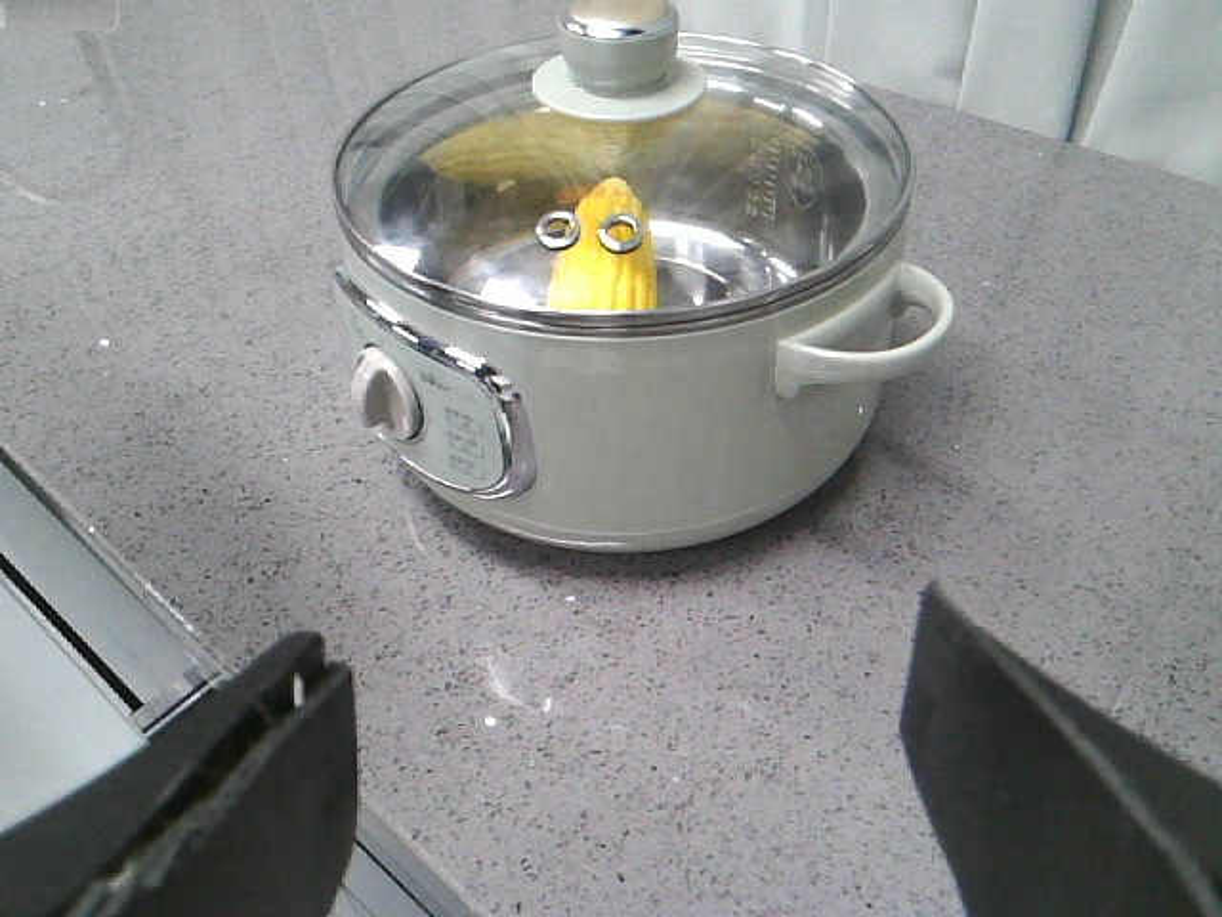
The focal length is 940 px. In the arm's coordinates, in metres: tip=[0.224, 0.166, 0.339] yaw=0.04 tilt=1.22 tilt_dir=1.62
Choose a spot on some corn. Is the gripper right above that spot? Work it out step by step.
Corn: pixel (592, 277)
Going straight down, the gripper lands: below the image
Error right in the image ~ -0.011 m
Error up in the image ~ 0.250 m
Image right, in the arm's axes = (cos(yaw), sin(yaw)) = (cos(0.04), sin(0.04)) = (0.999, 0.040)
Image up, in the arm's axes = (-sin(yaw), cos(yaw)) = (-0.040, 0.999)
Move = error right * image right + error up * image up = -0.011 * (0.999, 0.040) + 0.250 * (-0.040, 0.999) = (-0.021, 0.249) m
Target = tip + move = (0.224, 0.166) + (-0.021, 0.249) = (0.203, 0.415) m
Distance to move = sqrt((-0.021)**2 + 0.249**2) = 0.250 m
Lined up (within 0.02 m)? 0.250 >= 0.02, so no
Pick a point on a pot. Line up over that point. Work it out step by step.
Pot: pixel (655, 411)
Going straight down, the gripper lands: below the image
Error right in the image ~ 0.011 m
Error up in the image ~ 0.192 m
Image right, in the arm's axes = (cos(yaw), sin(yaw)) = (cos(0.04), sin(0.04)) = (0.999, 0.040)
Image up, in the arm's axes = (-sin(yaw), cos(yaw)) = (-0.040, 0.999)
Move = error right * image right + error up * image up = 0.011 * (0.999, 0.040) + 0.192 * (-0.040, 0.999) = (0.003, 0.192) m
Target = tip + move = (0.224, 0.166) + (0.003, 0.192) = (0.227, 0.358) m
Distance to move = sqrt(0.003**2 + 0.192**2) = 0.192 m
Lined up before moving (within 0.02 m)? 0.192 >= 0.02, so no
